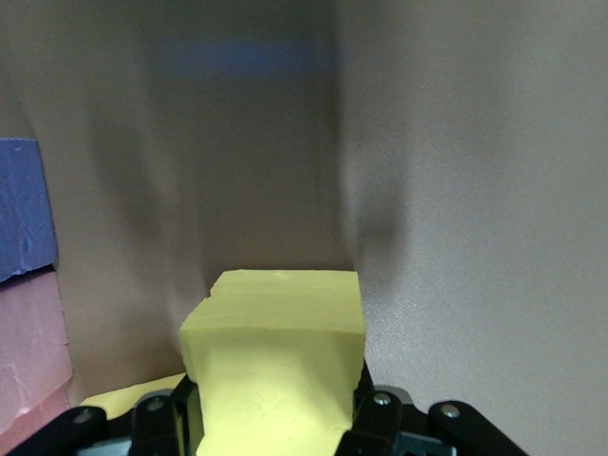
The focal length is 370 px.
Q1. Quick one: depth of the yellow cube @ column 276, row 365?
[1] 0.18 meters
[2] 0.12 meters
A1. 2

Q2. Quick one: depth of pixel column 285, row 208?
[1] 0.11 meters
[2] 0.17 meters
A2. 2

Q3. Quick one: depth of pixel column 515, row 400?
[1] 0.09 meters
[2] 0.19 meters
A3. 2

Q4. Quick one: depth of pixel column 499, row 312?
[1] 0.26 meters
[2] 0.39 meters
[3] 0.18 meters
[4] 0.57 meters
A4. 3

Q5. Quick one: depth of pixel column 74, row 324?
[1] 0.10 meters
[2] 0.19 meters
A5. 2

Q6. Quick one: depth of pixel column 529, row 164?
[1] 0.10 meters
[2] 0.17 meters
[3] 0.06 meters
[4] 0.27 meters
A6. 2

